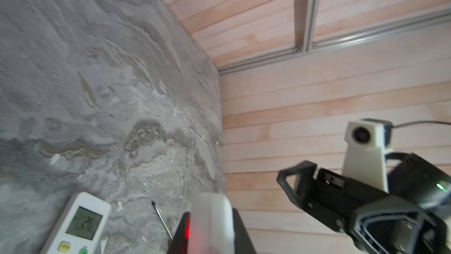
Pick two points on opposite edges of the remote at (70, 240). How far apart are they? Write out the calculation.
Physical size ≈ 5.6 cm
Endpoints: (51, 230), (93, 253)
Size in the image = √((93 - 51)² + (253 - 230)²) = 48 px
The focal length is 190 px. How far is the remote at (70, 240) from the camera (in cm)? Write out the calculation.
Depth = focal length × physical size / size in the image = 190 × 5.6 / 48 = 22.2 cm
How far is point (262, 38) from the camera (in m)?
0.73
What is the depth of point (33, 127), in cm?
20.7
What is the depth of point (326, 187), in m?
0.27
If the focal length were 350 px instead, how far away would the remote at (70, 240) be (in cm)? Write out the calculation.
Depth = focal length × physical size / size in the image = 350 × 5.6 / 48 = 40.8 cm
